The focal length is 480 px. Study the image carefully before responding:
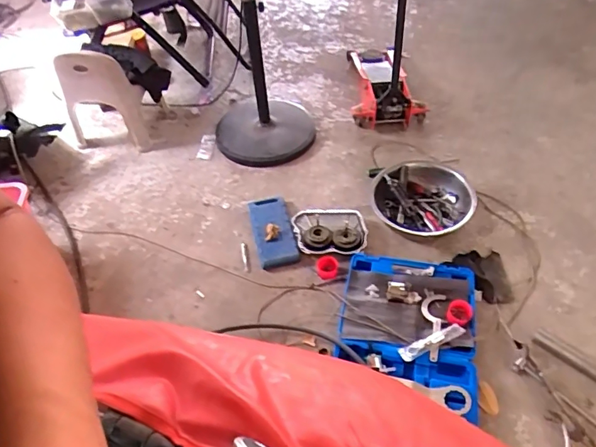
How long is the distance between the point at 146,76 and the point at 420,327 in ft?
4.814

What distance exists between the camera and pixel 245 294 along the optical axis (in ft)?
5.284

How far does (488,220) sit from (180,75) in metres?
1.629

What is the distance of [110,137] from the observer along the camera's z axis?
2.192m

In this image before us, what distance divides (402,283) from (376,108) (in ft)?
2.951

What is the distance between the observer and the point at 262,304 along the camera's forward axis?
1.576 m

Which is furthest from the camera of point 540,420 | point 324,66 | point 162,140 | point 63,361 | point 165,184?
point 324,66

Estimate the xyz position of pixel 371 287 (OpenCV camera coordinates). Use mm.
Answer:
(238, 207, 1548)

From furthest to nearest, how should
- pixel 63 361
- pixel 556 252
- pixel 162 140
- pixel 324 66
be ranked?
pixel 324 66
pixel 162 140
pixel 556 252
pixel 63 361

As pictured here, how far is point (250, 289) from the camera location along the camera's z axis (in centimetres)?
162.5

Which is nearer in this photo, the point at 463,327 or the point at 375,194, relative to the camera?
the point at 463,327

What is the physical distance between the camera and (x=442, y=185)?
183.9cm

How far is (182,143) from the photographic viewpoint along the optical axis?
224.5cm

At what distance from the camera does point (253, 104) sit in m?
2.265

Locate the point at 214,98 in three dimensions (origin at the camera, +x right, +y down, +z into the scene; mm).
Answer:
(-399, -598, 2281)

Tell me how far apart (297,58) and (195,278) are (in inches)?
56.52

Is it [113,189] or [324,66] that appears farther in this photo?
[324,66]

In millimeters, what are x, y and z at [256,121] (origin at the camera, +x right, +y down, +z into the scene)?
(-187, -457, 2129)

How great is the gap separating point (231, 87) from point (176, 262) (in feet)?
3.295

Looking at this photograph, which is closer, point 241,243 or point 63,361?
point 63,361

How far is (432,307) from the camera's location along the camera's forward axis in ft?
4.952

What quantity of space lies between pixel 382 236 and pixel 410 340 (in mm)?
479

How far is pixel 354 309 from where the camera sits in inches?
58.81
